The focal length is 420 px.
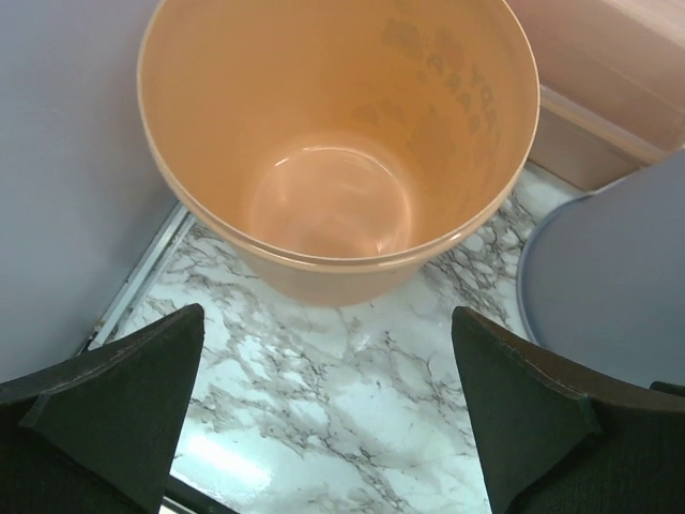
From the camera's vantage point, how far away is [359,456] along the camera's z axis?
41.8cm

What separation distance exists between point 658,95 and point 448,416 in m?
0.354

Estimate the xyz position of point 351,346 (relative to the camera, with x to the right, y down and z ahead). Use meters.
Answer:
(0.006, 0.089, 0.445)

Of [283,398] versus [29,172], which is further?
[283,398]

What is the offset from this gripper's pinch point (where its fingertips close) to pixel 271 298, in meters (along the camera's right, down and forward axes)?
(-0.074, 0.020, 0.304)

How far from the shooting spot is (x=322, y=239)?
18.29 inches

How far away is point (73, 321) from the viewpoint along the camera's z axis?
430 mm

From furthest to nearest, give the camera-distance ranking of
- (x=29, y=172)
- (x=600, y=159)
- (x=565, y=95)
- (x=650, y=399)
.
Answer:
(x=600, y=159) > (x=565, y=95) > (x=29, y=172) > (x=650, y=399)

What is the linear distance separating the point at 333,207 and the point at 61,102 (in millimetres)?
265

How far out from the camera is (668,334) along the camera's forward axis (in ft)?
0.997

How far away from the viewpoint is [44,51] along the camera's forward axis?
0.270 metres

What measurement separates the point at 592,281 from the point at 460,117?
18.2 centimetres

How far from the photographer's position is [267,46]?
1.120 feet

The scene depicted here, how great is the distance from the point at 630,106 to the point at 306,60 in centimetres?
30.0

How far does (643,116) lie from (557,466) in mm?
424

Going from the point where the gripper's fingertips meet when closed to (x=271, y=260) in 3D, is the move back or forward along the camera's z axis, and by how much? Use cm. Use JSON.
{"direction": "forward", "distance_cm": 6.8}

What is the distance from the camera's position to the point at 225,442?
16.29 inches

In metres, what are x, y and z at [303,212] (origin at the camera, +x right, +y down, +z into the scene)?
(-0.048, -0.056, 0.471)

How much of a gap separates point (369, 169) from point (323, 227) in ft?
0.287

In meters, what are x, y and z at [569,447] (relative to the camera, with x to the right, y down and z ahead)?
(0.038, 0.032, 0.071)

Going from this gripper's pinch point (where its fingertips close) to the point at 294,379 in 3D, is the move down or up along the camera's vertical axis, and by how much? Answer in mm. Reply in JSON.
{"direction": "down", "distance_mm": 102}

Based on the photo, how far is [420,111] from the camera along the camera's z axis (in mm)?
393

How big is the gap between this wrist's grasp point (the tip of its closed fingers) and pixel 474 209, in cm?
18.7

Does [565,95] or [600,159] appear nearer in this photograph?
[565,95]

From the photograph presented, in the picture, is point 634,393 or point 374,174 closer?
point 634,393

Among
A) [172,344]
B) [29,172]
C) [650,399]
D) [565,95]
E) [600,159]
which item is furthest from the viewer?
[600,159]

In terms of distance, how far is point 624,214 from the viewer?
0.338m
